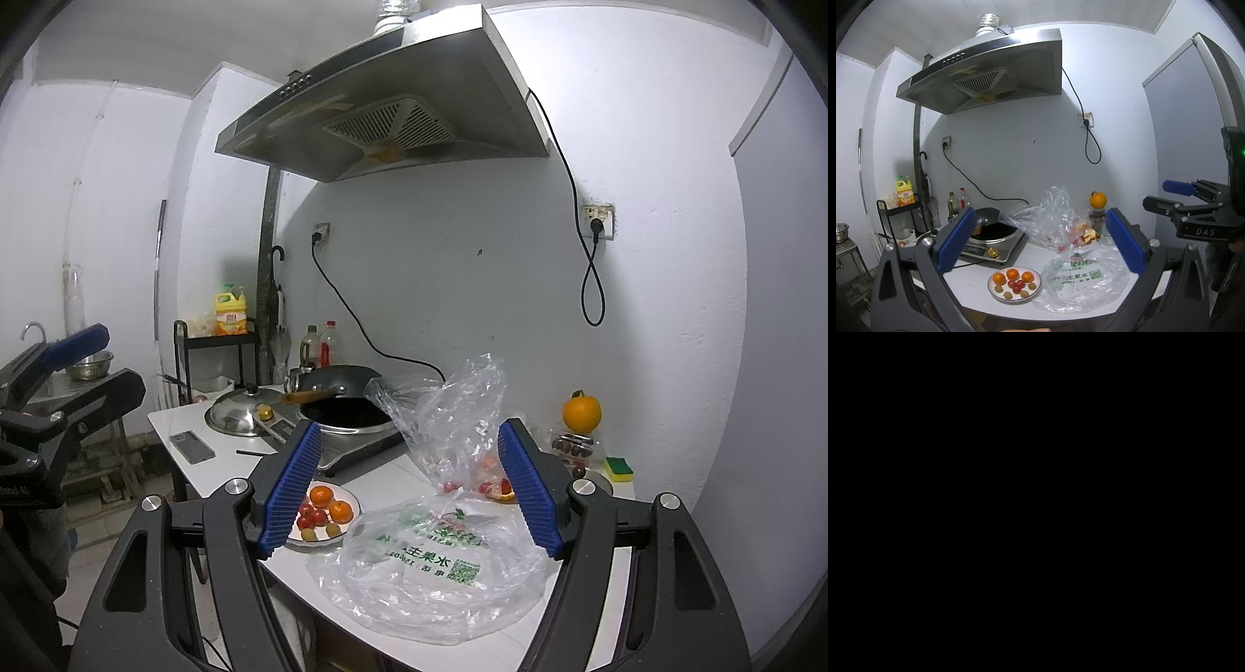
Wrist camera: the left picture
The distance from the camera to the point at (598, 394) is 72 centimeters.
Relative to the camera, the point at (475, 375) sits at a depth of 63 centimeters.
Looking through the camera, the point at (418, 106) is about 65 centimeters away.
